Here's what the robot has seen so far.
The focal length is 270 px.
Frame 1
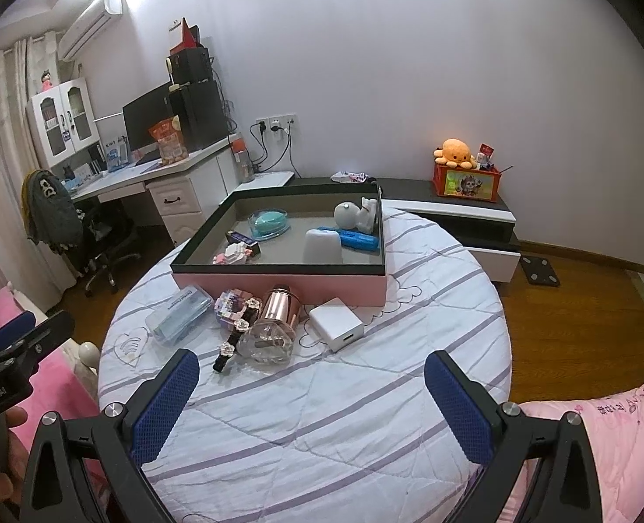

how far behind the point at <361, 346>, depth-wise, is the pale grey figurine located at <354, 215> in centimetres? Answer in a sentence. Subtracting the depth of the point at <361, 346> from that of the pale grey figurine located at <354, 215> gives 14.8 centimetres.
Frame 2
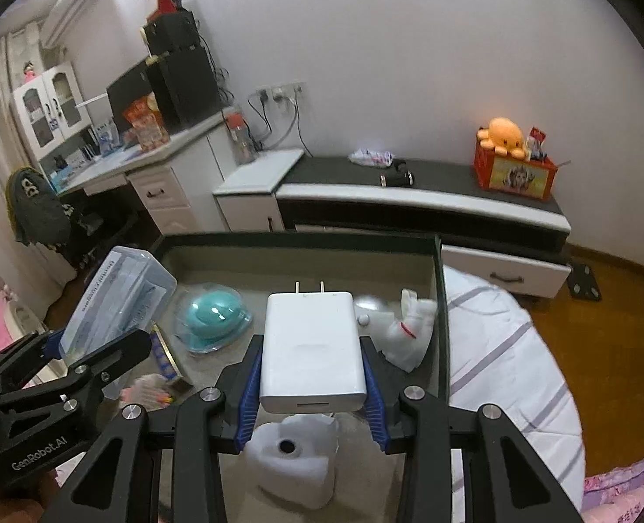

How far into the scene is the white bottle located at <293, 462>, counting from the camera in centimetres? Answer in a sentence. The white bottle located at <293, 462> lies at roughly 10.0 centimetres from the camera.
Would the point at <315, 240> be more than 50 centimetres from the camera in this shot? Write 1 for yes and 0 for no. 0
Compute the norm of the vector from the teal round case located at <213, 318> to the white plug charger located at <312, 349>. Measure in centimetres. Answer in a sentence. The Euclidean distance from the teal round case located at <213, 318> to the white plug charger located at <312, 349> measures 13.6 centimetres.
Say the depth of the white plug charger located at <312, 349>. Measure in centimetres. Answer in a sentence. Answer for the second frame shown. The white plug charger located at <312, 349> is at a depth of 10.0 centimetres.
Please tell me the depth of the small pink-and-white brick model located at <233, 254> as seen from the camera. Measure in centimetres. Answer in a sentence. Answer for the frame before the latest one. Seen from the camera, the small pink-and-white brick model located at <233, 254> lies at a depth of 37.2 centimetres.
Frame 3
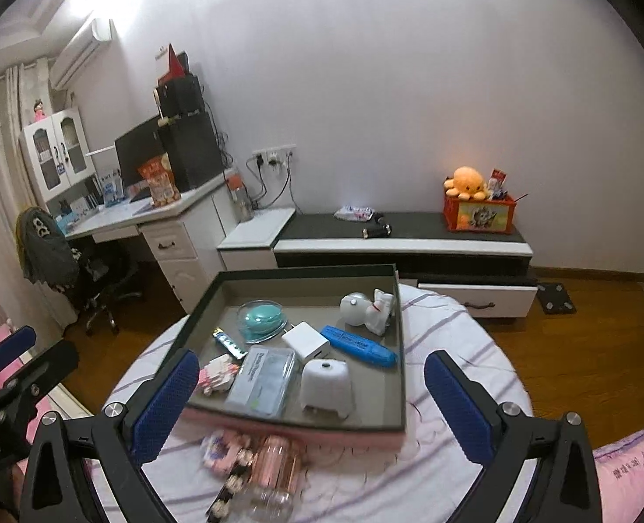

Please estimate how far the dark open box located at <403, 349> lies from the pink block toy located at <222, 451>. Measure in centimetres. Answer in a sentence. The vector from the dark open box located at <403, 349> to the pink block toy located at <222, 451> has a length of 21.3 centimetres.
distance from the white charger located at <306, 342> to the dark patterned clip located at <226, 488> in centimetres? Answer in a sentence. Taking depth into account, the white charger located at <306, 342> and the dark patterned clip located at <226, 488> are 19.5 centimetres apart.
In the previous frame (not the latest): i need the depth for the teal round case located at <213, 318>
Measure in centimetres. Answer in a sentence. Measured from the camera, the teal round case located at <213, 318> is 20.6 centimetres away.
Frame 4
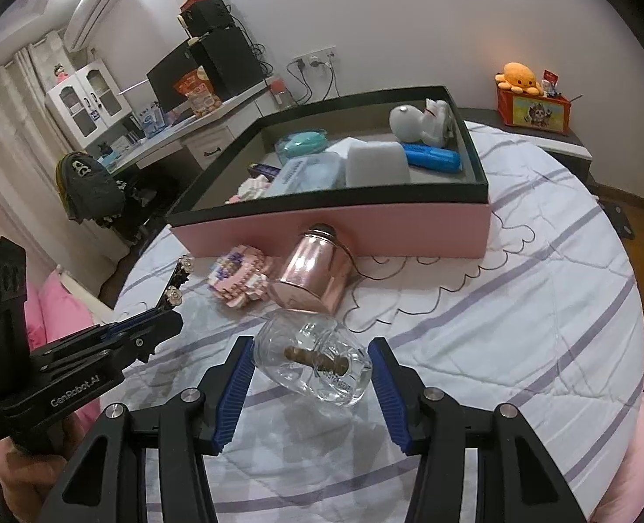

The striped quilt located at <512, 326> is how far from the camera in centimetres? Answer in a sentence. Seen from the camera, the striped quilt located at <512, 326> lies at a depth of 12.5 centimetres.
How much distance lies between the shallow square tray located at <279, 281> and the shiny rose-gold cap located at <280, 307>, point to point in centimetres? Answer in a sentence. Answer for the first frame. As the crow flies, the shallow square tray located at <279, 281> to the shiny rose-gold cap located at <280, 307> is 3.6 centimetres.
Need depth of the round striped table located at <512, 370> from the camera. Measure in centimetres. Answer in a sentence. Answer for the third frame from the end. The round striped table located at <512, 370> has a depth from the camera of 15.8 centimetres.
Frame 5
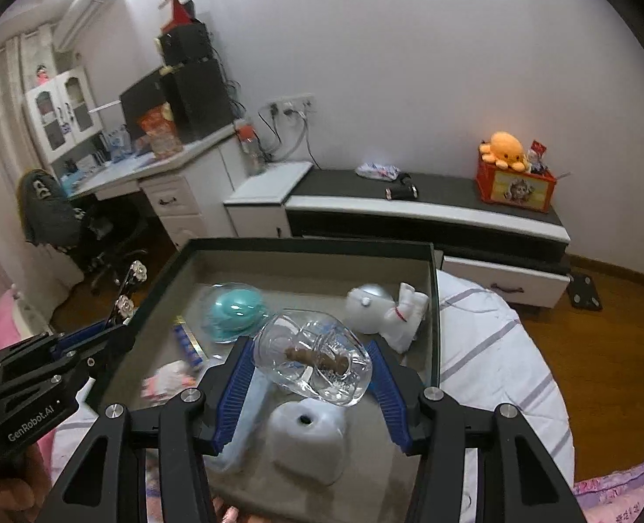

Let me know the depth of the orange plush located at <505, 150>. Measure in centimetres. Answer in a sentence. The orange plush located at <505, 150> has a depth from the camera of 76.7 centimetres.
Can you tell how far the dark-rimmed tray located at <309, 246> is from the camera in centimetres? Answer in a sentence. The distance from the camera to the dark-rimmed tray located at <309, 246> is 26.9 centimetres.
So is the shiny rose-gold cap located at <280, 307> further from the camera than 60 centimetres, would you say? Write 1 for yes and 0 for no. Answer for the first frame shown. 0
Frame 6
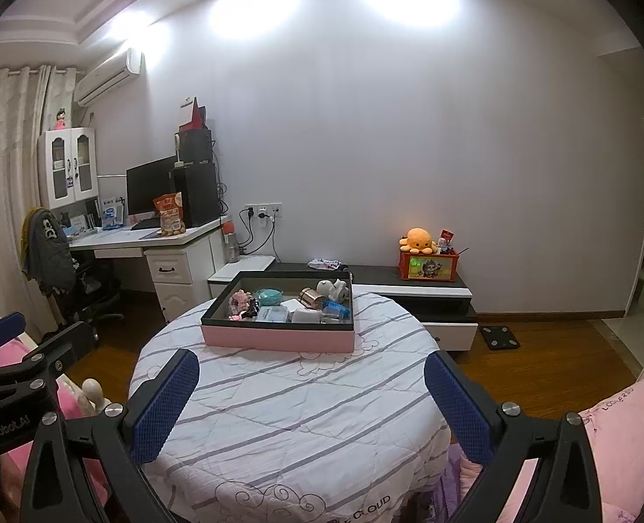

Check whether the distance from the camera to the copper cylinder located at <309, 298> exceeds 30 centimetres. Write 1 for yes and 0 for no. 1
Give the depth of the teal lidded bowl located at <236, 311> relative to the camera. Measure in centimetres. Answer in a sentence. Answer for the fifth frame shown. The range from the camera to the teal lidded bowl located at <236, 311> is 24.2 centimetres.
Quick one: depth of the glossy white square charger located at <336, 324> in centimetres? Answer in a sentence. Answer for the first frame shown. The distance from the camera to the glossy white square charger located at <336, 324> comes out to 27.1 centimetres.
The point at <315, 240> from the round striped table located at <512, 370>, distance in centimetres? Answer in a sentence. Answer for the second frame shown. The estimated distance from the round striped table located at <512, 370> to the point at <315, 240> is 19.7 centimetres.
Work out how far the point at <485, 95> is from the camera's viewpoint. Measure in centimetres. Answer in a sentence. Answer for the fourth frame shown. The point at <485, 95> has a depth from the camera of 92.0 centimetres.
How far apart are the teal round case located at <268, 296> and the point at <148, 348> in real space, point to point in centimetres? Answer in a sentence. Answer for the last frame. The Euclidean distance from the teal round case located at <268, 296> to the point at <148, 348> measures 28.9 centimetres.
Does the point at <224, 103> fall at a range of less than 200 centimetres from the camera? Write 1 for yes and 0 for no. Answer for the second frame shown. 1
